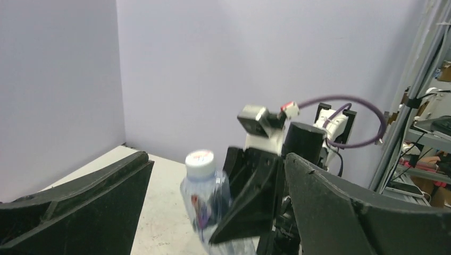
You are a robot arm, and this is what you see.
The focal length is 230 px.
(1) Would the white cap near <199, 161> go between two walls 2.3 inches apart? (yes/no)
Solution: Yes.
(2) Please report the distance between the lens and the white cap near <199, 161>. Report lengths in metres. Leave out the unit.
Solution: 0.236
